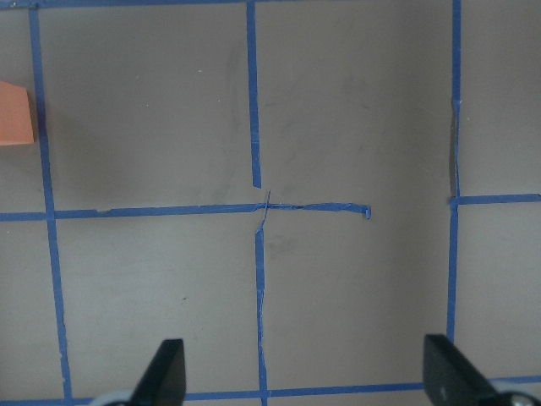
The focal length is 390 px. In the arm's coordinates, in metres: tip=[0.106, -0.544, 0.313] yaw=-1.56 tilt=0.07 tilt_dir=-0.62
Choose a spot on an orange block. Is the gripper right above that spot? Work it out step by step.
Orange block: at (15, 122)
Where the gripper would land: (274, 240)
Gap right in the image ≈ -0.275 m
Gap up in the image ≈ 0.139 m
Image right, in the arm's axes = (cos(yaw), sin(yaw)) = (cos(-1.56), sin(-1.56)) = (0.011, -1.000)
Image up, in the arm's axes = (-sin(yaw), cos(yaw)) = (1.000, 0.011)
Move = gap right · image right + gap up · image up = -0.275 · (0.011, -1.000) + 0.139 · (1.000, 0.011) = (0.136, 0.277) m
New position = tip + move = (0.106, -0.544) + (0.136, 0.277) = (0.242, -0.267) m
Distance to move = √(0.136² + 0.277²) = 0.309 m
Lined up (within 0.02 m)? 0.309 ≥ 0.02, so no
